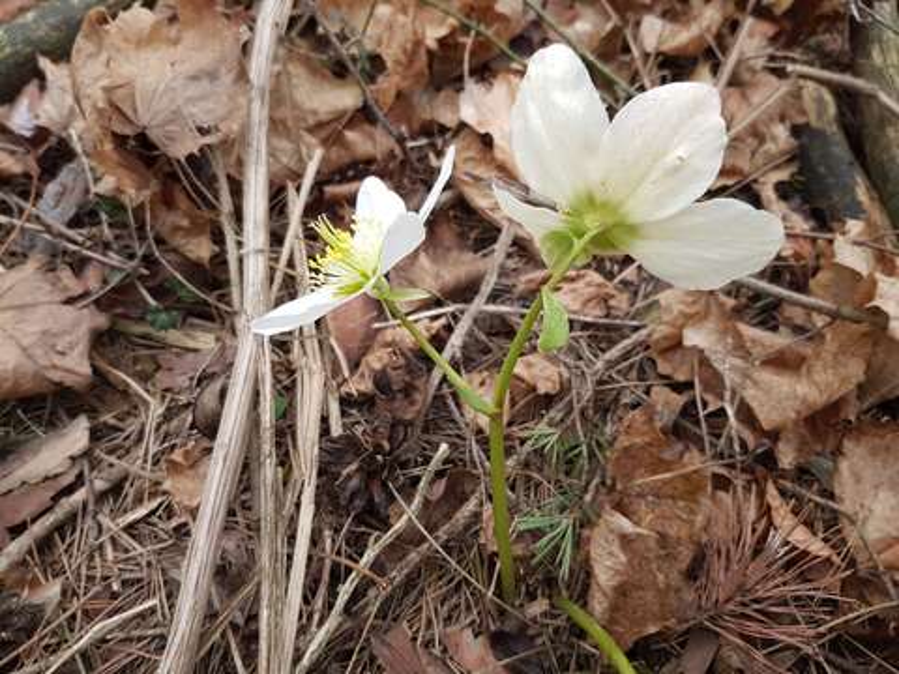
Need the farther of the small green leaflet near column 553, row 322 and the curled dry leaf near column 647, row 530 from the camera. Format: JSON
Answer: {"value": "curled dry leaf"}
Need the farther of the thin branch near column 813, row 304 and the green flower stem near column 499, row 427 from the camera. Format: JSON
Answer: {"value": "thin branch"}
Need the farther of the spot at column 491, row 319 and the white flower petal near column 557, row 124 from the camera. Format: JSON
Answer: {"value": "spot at column 491, row 319"}
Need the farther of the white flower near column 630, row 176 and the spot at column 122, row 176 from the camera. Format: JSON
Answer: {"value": "spot at column 122, row 176"}
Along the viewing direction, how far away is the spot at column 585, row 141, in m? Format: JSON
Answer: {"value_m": 0.294}
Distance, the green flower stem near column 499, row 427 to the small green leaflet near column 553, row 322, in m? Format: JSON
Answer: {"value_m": 0.041}
